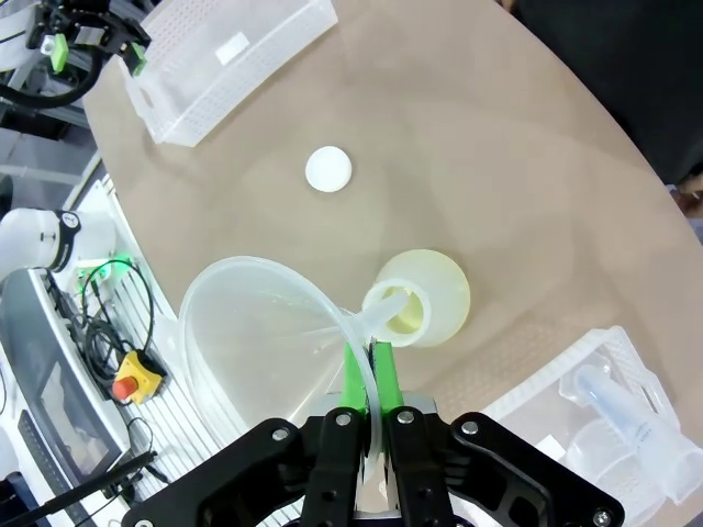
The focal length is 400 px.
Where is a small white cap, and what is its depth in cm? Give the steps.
Position in the image: (328, 170)
Opposite edges: (305, 169), (352, 169)
Span in the image = 352 - 305 = 47 px
True span: about 5.6 cm
Distance = focal length * true span / span in the image = 400 * 5.6 / 47 = 47.7 cm
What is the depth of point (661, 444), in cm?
19.1
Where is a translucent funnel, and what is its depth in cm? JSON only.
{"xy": [258, 328], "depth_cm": 17.6}
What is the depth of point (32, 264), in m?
0.560
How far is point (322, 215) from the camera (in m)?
0.463
